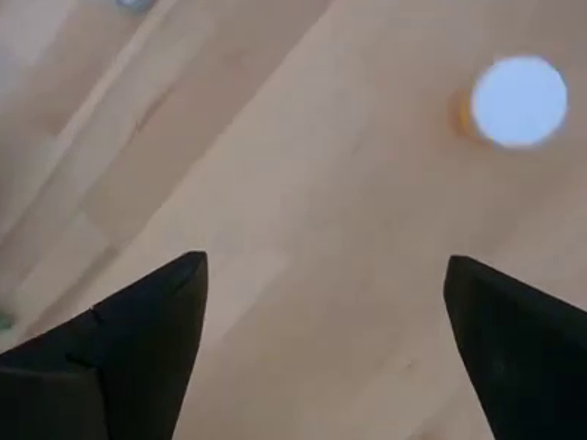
Do you know how wide the white cap @ (519, 94) is?
1. 4 cm
2. 16 cm
3. 8 cm
1.
So how far away from us is the white cap @ (519, 94) in this picture?
1. 23 cm
2. 14 cm
1.
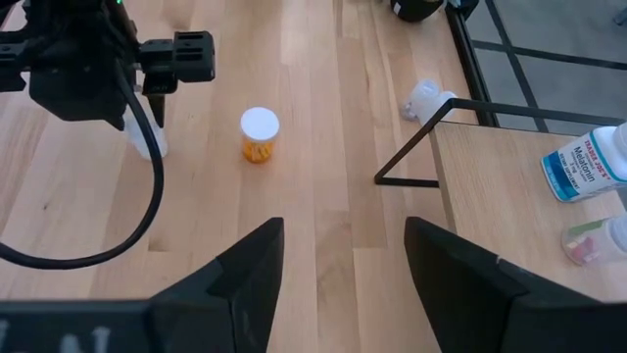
So how far away from us is the white cap @ (260, 126) in this picture?
1. 37 cm
2. 17 cm
1.
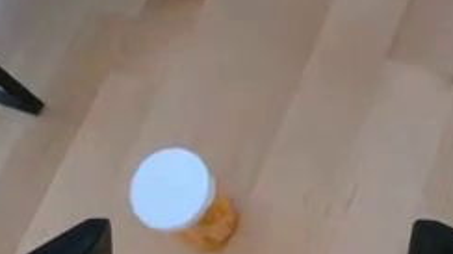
So how far away from us is the white cap @ (171, 191) in this picture?
1. 32 cm
2. 67 cm
3. 15 cm
4. 7 cm
1.
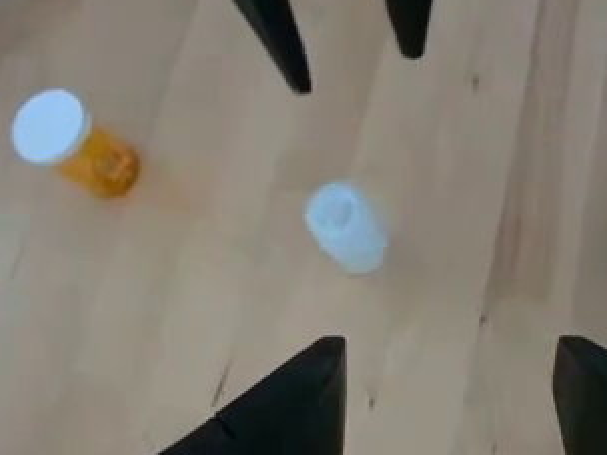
So how far away from us is the white cap @ (51, 123) in this picture?
1. 80 cm
2. 119 cm
3. 37 cm
4. 54 cm
3.
